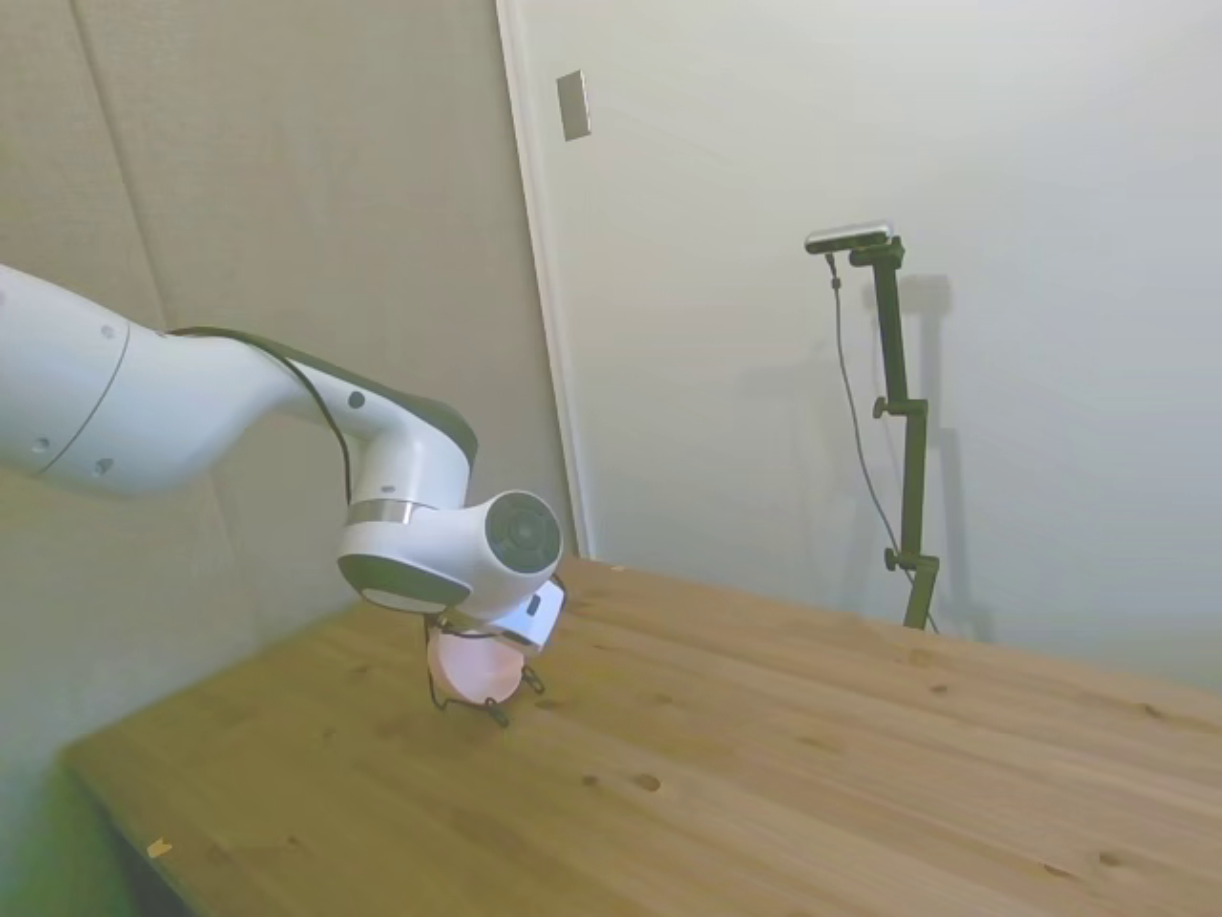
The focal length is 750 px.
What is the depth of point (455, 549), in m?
0.59
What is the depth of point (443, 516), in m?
0.60
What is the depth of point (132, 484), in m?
0.46
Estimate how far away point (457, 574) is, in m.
0.60
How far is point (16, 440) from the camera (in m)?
0.41
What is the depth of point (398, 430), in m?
0.63
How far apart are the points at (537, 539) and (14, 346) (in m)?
0.35
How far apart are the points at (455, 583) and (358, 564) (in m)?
0.08
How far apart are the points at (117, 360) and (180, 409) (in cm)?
4.3
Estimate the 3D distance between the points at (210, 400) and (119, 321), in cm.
6.6
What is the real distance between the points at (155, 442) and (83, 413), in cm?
4.0
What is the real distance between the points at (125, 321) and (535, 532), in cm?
31.4
